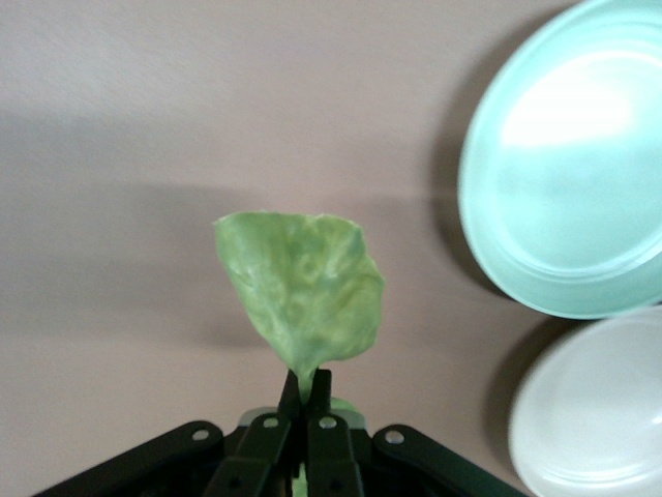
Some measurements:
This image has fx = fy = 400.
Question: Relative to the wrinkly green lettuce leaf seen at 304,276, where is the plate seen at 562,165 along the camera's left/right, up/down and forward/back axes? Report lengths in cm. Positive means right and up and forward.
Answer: [15.7, 6.5, 11.5]

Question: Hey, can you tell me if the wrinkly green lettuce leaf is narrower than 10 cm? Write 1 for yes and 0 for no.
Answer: 1

